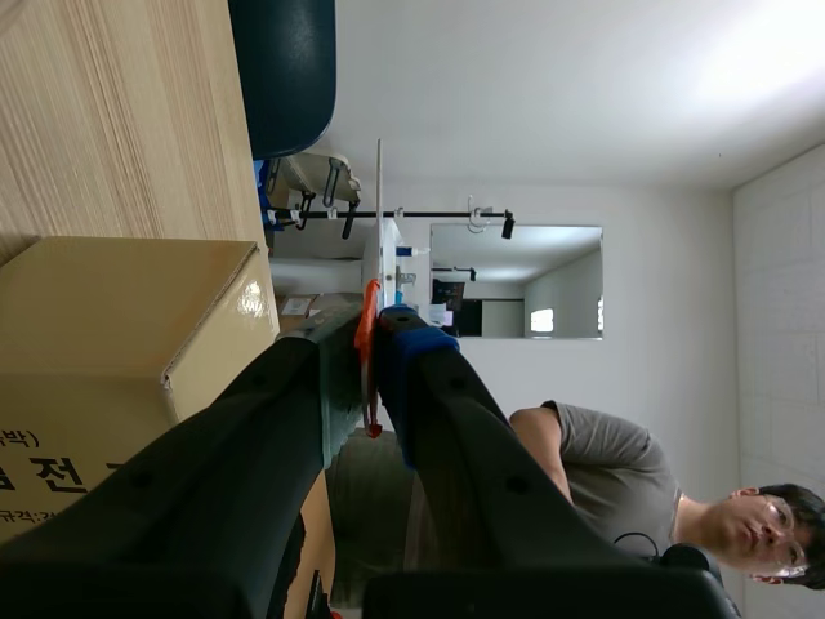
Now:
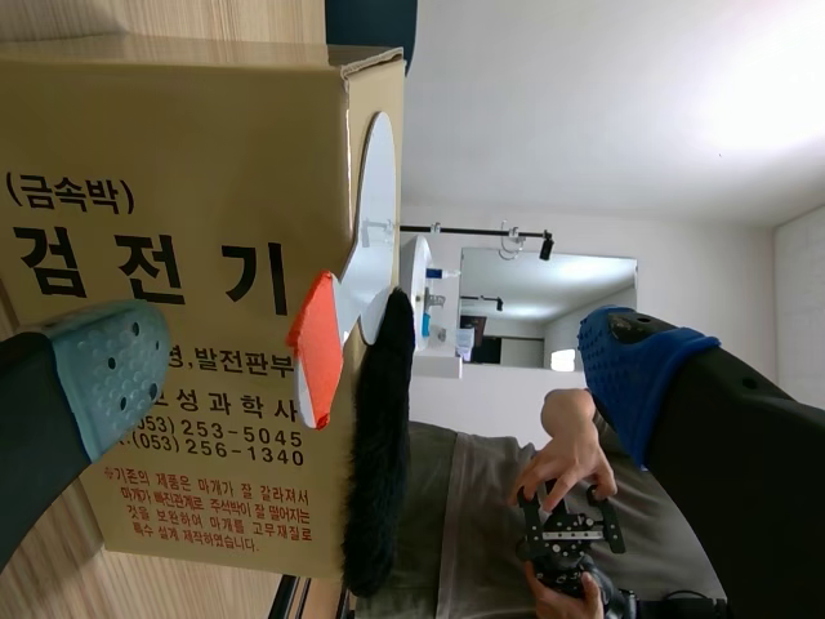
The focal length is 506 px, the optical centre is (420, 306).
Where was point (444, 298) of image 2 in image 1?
[415, 276]
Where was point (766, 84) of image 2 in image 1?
[711, 59]
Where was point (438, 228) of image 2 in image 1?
[402, 213]
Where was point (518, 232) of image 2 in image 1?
[480, 213]
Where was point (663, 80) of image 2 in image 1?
[612, 59]
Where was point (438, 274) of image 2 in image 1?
[408, 251]
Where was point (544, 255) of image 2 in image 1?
[506, 234]
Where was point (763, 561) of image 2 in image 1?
on the gripper
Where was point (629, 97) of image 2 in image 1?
[581, 75]
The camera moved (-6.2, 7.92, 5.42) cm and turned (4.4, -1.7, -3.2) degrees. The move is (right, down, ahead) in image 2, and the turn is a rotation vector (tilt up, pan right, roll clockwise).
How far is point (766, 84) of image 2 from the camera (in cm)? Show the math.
Same point in image 1: (711, 59)
Lens distortion: small
Without the rotation = (711, 59) rotated by (-4.4, 1.7, 3.2) degrees = (734, 118)
Parallax in y = 118 - 84 = 34 px
Pixels from centre = 118 - 306 = -188 px
Depth = (focal length * move down - pixels from centre * move ahead) / parallax = (506 * 7.92 - (-188) * 5.42) / 34 = (4007.52 - (-1018.96)) / 34 = 5026.48 / 34 = 147.8 cm
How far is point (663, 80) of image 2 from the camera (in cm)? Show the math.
Same point in image 1: (612, 59)
Lens distortion: small
Without the rotation = (612, 59) rotated by (-4.4, 1.7, 3.2) degrees = (635, 114)
Parallax in y = 114 - 80 = 34 px
Pixels from centre = 114 - 306 = -192 px
Depth = (focal length * move down - pixels from centre * move ahead) / parallax = (506 * 7.92 - (-192) * 5.42) / 34 = (4007.52 - (-1040.64)) / 34 = 5048.16 / 34 = 148.5 cm
